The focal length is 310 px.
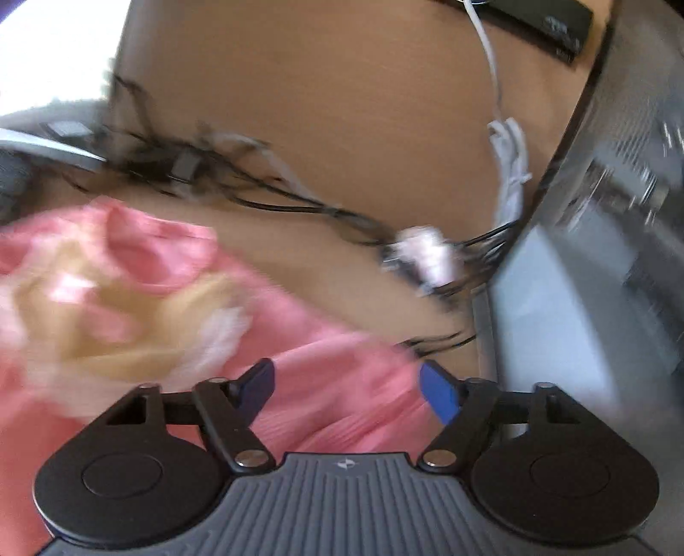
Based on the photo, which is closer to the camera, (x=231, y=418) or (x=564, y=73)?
(x=231, y=418)

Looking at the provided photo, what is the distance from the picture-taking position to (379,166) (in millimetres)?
371

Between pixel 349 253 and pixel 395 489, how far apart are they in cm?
24.1

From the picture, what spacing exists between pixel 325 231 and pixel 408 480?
0.258 m

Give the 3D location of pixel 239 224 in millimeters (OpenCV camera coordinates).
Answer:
(-95, -55, 264)

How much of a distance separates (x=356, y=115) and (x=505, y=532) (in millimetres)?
390

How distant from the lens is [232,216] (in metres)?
0.269

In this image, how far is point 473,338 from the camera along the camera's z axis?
256mm

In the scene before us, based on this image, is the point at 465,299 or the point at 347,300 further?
the point at 465,299

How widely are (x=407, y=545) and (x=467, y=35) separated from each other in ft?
1.276

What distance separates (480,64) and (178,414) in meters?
0.382

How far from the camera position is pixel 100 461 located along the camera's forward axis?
0.042m

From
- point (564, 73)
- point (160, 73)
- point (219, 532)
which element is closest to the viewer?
point (219, 532)

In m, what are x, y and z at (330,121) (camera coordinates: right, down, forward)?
(-0.023, -0.199, 0.350)

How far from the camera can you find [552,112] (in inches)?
10.33

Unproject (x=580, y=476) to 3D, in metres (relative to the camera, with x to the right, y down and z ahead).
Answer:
(0.044, 0.036, 0.042)

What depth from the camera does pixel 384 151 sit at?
36.1cm

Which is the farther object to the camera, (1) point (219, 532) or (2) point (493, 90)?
(2) point (493, 90)

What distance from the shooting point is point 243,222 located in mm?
266

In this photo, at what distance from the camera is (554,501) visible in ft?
0.124

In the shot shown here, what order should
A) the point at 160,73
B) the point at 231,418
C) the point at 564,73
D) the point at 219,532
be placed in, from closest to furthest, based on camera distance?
the point at 219,532, the point at 231,418, the point at 564,73, the point at 160,73

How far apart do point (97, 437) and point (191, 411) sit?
0.029m

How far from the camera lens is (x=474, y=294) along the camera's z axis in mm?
295
